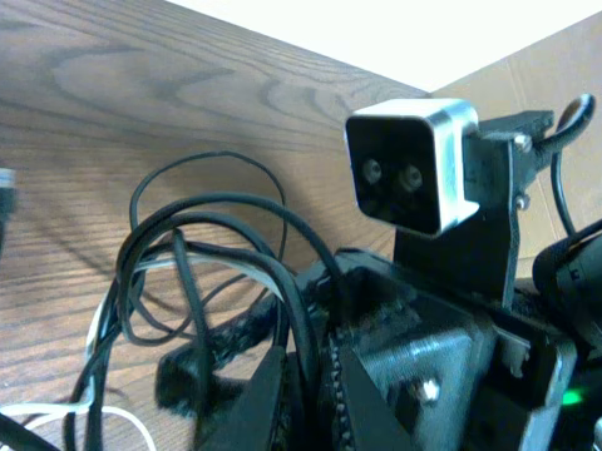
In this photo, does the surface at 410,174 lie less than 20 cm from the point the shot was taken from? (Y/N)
Y
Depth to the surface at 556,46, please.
Roughly 75.0 cm from the viewpoint.
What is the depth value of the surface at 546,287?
Looks like 15.4 cm.
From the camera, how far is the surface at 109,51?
I'd say 36.4 cm.
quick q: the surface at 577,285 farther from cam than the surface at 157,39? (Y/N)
N
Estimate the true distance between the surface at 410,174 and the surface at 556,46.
Just about 83.2 cm.
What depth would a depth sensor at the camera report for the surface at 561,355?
Depth: 11.1 cm.
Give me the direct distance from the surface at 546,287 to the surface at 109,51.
38.2 cm or so.
